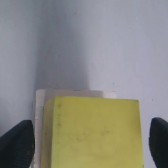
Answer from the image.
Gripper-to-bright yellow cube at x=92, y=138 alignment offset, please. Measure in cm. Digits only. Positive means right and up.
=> [+0.0, -0.2]
